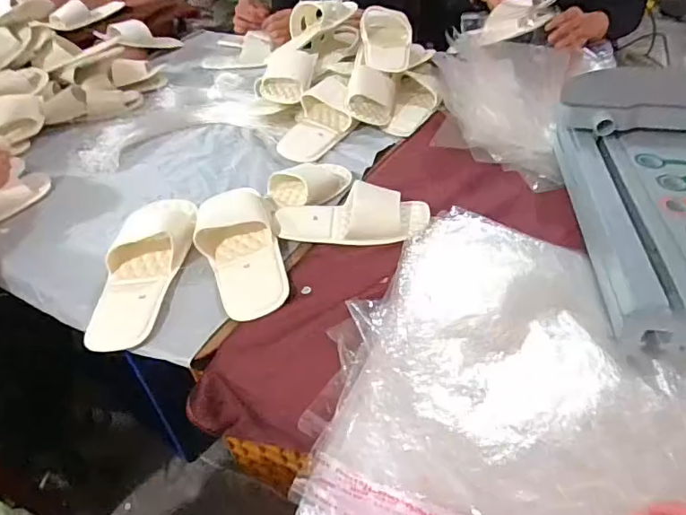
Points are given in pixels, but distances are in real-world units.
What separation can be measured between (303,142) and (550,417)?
698 mm

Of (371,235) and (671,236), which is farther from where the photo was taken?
(371,235)

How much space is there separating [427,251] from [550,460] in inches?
10.92

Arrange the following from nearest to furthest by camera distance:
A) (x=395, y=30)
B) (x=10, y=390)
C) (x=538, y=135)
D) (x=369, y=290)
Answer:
1. (x=369, y=290)
2. (x=538, y=135)
3. (x=10, y=390)
4. (x=395, y=30)

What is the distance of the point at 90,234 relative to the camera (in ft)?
2.806

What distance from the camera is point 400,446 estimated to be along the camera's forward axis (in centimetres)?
43.6

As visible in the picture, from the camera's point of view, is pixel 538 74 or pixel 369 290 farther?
pixel 538 74

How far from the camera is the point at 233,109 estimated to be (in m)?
1.103

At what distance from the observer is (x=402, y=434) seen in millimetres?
443

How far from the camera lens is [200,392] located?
2.129ft

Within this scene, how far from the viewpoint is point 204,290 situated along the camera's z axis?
70.5 cm

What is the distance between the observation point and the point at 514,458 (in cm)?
42.1

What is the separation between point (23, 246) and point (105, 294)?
23.6cm

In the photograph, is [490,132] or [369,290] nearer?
[369,290]

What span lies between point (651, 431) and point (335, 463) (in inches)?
11.07

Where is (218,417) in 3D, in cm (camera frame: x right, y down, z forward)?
(-17.2, 22.1, 68.7)

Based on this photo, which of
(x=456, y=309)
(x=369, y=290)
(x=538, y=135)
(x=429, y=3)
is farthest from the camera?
(x=429, y=3)

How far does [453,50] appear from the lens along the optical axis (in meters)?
1.208

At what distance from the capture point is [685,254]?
1.848 ft

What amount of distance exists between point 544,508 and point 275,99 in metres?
0.916

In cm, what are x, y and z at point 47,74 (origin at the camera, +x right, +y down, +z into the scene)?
(-75.5, -46.8, 127.3)

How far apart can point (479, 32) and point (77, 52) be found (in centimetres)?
103.1

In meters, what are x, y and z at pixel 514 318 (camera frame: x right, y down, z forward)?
(0.189, 0.067, 0.550)
